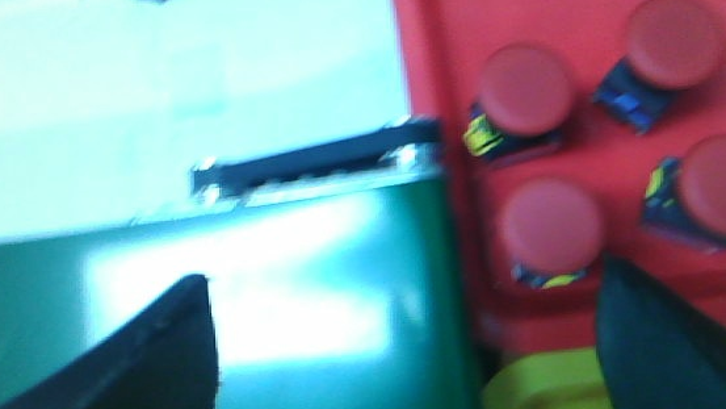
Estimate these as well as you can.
[INFO] lateral correction for the yellow tray at (549, 397): 2.4 in to the right.
[INFO] the red button at (528, 92) z-depth: 9.8 in.
[INFO] sideways move to the red button at (528, 92): 1.9 in to the right.
